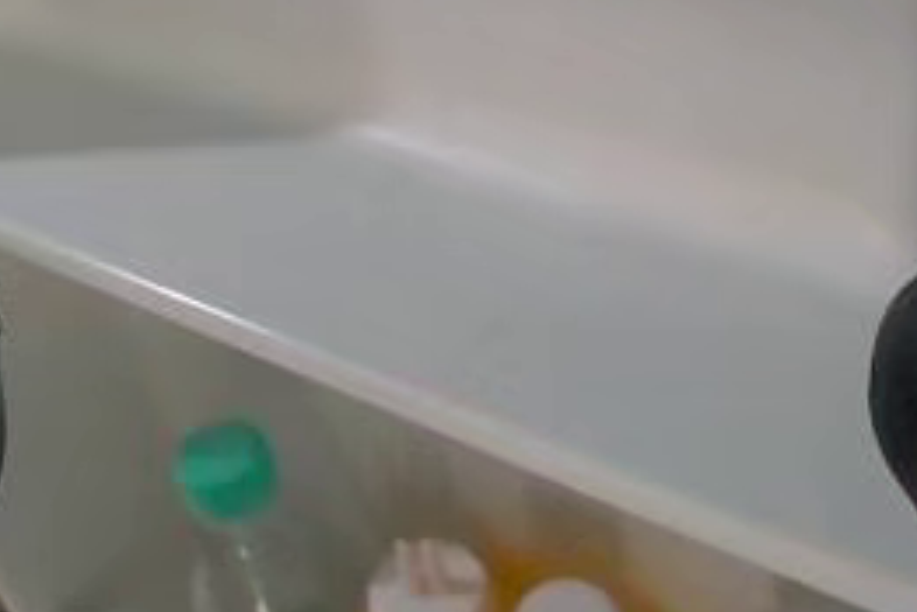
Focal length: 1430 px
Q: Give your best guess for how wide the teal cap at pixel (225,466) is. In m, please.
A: My estimate is 0.030 metres.
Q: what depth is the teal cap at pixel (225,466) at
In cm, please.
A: It's 42.9 centimetres away.
